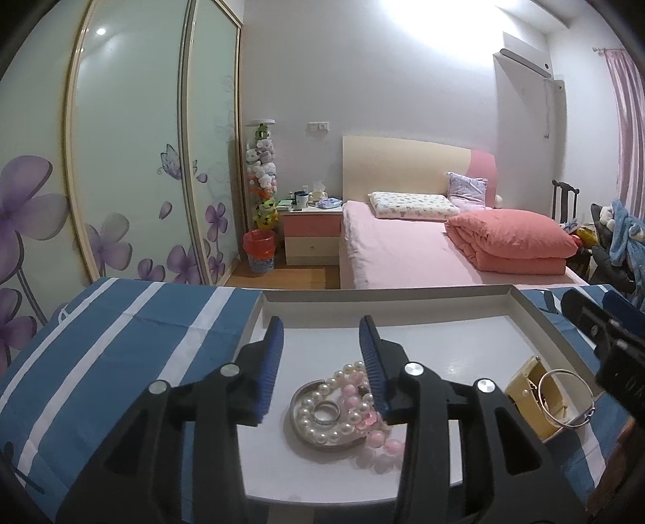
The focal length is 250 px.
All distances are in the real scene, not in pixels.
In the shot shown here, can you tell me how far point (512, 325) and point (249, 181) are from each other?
2.002 metres

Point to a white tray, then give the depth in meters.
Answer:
(443,347), 0.221 meters

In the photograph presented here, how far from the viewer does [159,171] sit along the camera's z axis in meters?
0.962

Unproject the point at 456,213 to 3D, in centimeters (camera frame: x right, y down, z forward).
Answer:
(95.4, -35.6, 155.5)

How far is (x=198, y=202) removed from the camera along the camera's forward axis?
1340 millimetres

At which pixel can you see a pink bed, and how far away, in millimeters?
[423,250], 1187 millimeters

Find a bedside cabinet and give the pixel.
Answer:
(313, 238)

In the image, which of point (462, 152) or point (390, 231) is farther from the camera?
point (462, 152)

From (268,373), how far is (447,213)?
70.31 inches

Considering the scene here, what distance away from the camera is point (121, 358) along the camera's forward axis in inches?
7.53

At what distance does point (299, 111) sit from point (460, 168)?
1467mm

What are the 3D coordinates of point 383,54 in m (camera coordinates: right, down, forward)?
(0.531, -1.782, 1.508)

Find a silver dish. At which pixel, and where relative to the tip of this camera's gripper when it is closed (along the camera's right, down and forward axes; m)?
(300, 433), offset (-0.014, 0.082, 0.009)

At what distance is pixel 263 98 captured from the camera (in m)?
1.727

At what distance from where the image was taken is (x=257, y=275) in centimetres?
185.8

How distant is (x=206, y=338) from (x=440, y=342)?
248 mm

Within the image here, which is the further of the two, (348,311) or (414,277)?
(414,277)

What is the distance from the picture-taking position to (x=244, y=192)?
201.7cm

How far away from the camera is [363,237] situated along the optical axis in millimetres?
1340

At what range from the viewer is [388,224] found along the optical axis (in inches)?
59.56

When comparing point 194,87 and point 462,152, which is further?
point 462,152

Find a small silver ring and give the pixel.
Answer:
(326, 412)
